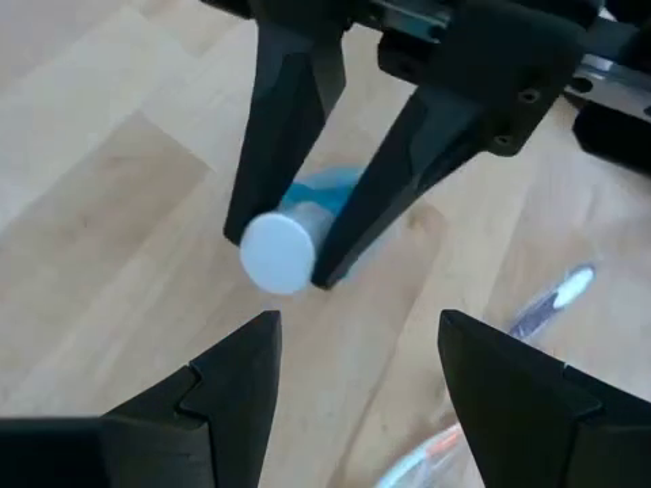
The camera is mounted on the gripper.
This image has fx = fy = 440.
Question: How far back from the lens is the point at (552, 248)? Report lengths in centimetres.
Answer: Depth: 33.2 cm.

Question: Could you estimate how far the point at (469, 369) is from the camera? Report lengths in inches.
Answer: That's 3.5 in.

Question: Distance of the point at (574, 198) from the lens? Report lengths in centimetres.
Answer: The camera is 36.3 cm from the point at (574, 198).

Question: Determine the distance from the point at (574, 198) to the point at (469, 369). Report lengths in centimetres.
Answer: Close to 33.2 cm.

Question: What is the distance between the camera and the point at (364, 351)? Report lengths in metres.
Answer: The point at (364, 351) sits about 0.240 m away.

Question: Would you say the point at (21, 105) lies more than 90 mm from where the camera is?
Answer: yes

